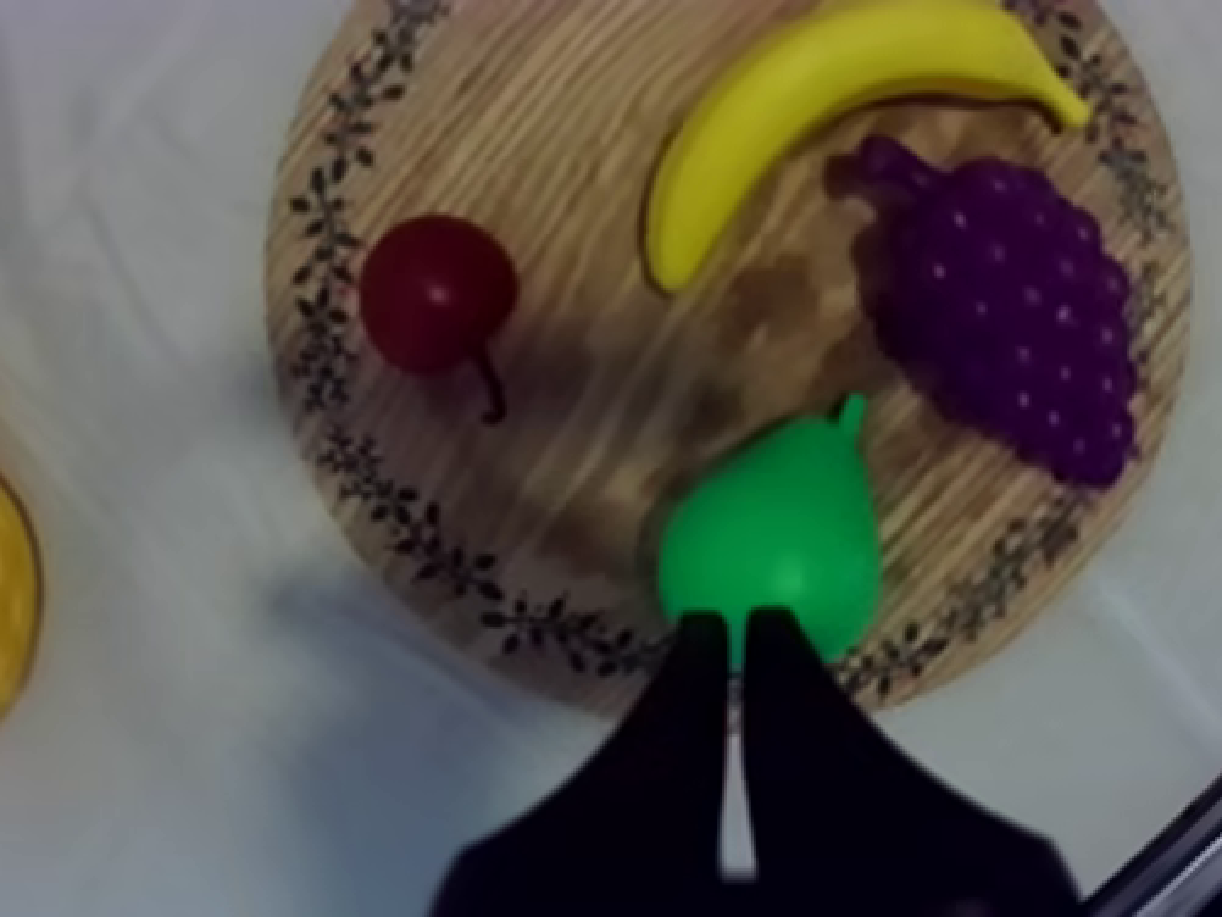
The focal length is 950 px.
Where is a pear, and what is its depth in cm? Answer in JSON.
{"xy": [774, 542], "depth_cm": 28.3}
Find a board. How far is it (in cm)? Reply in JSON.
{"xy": [586, 367], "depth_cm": 32.9}
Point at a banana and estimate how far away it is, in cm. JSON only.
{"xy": [842, 98], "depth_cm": 29.0}
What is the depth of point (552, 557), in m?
0.335
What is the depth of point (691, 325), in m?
0.329
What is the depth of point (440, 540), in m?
0.329
